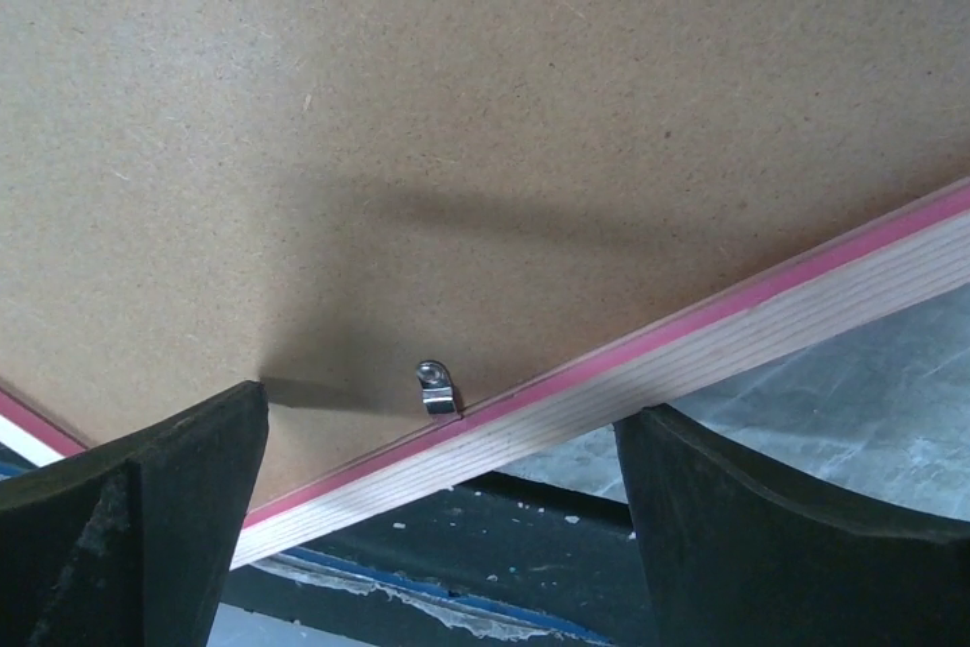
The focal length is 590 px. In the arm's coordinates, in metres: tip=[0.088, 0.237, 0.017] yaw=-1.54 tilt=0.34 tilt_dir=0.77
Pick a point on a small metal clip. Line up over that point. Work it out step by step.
Small metal clip: pixel (438, 391)
Spot straight below the gripper: (436, 394)
Offset right in the picture ≈ 0.002 m
Offset up in the picture ≈ 0.004 m
Picture right, in the arm's axes = (cos(yaw), sin(yaw)) = (cos(-1.54), sin(-1.54)) = (0.031, -1.000)
Picture up, in the arm's axes = (-sin(yaw), cos(yaw)) = (1.000, 0.031)
Move = offset right * picture right + offset up * picture up = 0.002 * (0.031, -1.000) + 0.004 * (1.000, 0.031) = (0.004, -0.002) m
New position = tip + move = (0.088, 0.237) + (0.004, -0.002) = (0.092, 0.235) m
Distance to move = sqrt(0.004^2 + (-0.002)^2) = 0.004 m
Lined up already (within 0.02 m)? 0.004 < 0.02, so yes
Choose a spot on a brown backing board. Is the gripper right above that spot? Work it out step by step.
Brown backing board: pixel (216, 194)
Spot straight below the gripper: (436, 394)
Offset right in the picture ≈ -0.045 m
Offset up in the picture ≈ 0.051 m
Picture right, in the arm's axes = (cos(yaw), sin(yaw)) = (cos(-1.54), sin(-1.54)) = (0.031, -1.000)
Picture up, in the arm's axes = (-sin(yaw), cos(yaw)) = (1.000, 0.031)
Move = offset right * picture right + offset up * picture up = -0.045 * (0.031, -1.000) + 0.051 * (1.000, 0.031) = (0.050, 0.047) m
New position = tip + move = (0.088, 0.237) + (0.050, 0.047) = (0.138, 0.284) m
Distance to move = sqrt(0.050^2 + 0.047^2) = 0.069 m
Lined up (within 0.02 m)? 0.069 >= 0.02, so no
